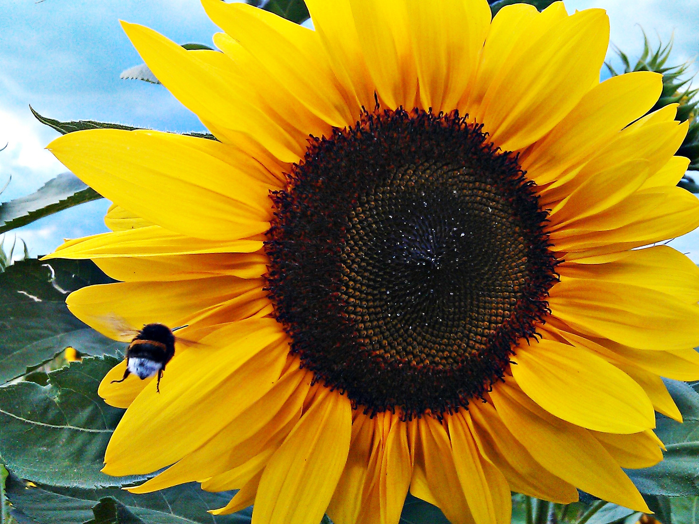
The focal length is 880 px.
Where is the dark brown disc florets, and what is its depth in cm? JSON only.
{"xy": [407, 262], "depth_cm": 30.9}
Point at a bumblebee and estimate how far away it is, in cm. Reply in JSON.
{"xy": [149, 352], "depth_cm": 27.7}
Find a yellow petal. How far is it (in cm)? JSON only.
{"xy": [166, 178], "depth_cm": 27.9}
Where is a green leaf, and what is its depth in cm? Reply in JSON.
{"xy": [52, 424], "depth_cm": 31.0}
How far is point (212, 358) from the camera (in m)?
0.291
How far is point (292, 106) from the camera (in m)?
0.296
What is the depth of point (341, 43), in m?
0.291
